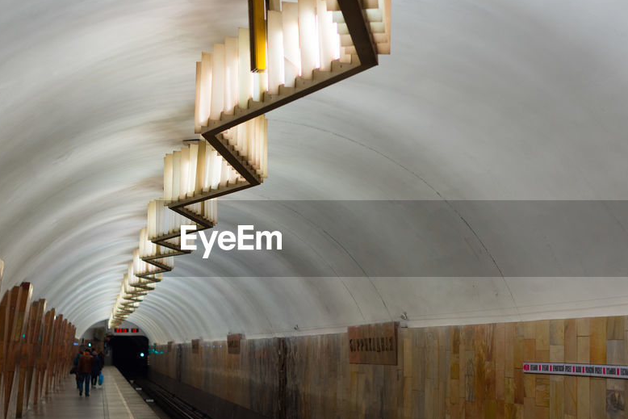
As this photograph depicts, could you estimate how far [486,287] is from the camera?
9462mm

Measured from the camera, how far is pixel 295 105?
30.3 ft

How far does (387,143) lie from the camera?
9.23 m

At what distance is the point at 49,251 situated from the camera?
17793 millimetres

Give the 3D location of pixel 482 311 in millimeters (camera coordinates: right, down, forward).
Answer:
(1799, 1088, 9727)

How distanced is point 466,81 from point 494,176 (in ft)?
4.16

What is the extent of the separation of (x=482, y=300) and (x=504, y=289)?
588 mm

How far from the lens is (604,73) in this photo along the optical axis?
5.81m

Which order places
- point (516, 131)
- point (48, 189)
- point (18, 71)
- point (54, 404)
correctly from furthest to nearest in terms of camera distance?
point (54, 404) → point (48, 189) → point (516, 131) → point (18, 71)

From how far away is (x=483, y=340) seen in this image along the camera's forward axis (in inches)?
375

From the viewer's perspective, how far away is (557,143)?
6.89m

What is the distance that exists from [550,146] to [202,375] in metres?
27.3

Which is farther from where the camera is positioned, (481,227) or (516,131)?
(481,227)

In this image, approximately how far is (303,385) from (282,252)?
9.03 ft

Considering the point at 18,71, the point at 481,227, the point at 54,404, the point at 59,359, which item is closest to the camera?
the point at 18,71

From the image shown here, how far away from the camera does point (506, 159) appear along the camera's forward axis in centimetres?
769

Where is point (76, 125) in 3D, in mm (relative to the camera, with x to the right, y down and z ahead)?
(-2302, -812, 8850)

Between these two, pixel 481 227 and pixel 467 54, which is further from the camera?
pixel 481 227

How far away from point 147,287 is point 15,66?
638 inches

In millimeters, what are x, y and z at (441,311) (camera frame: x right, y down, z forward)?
(1520, 1210, 10809)

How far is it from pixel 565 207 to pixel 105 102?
4240 millimetres

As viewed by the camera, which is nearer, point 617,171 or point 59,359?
point 617,171

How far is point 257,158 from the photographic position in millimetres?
8040
